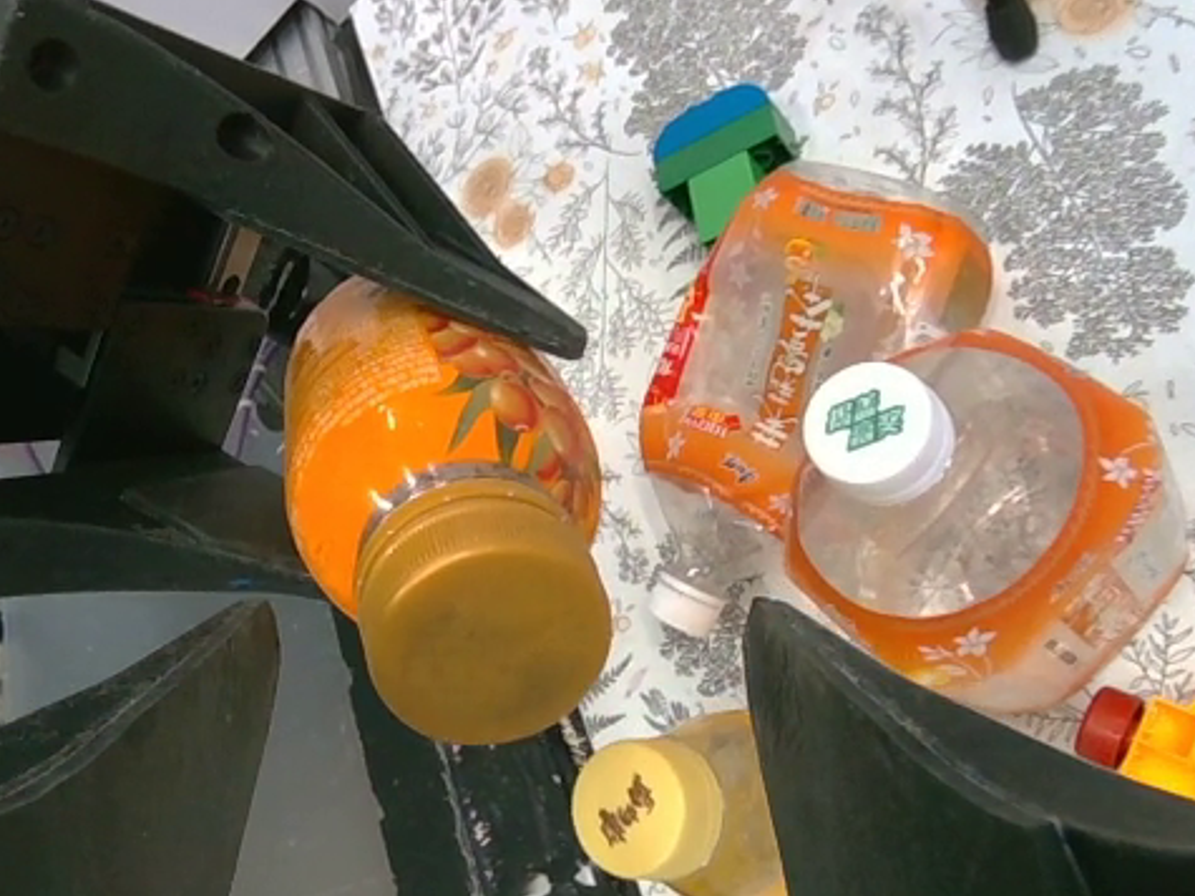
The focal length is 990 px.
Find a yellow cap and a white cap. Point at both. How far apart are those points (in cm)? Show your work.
Yellow cap: pixel (481, 602), depth ≈ 14.9 cm
White cap: pixel (879, 431), depth ≈ 21.9 cm
Gap in the image plane ≈ 9.1 cm
Depth gap = 21.9 − 14.9 = 7.0 cm
Total distance = √(gap in the image plane² + depth gap²) = √(9.1² + 7.0²) = 11.5 cm
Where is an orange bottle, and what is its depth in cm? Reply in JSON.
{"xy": [444, 489], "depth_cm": 16.1}
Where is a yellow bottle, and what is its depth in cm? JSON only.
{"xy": [672, 809], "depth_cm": 20.8}
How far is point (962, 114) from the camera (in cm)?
43.8
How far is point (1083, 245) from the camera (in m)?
0.394
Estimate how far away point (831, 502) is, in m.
0.259
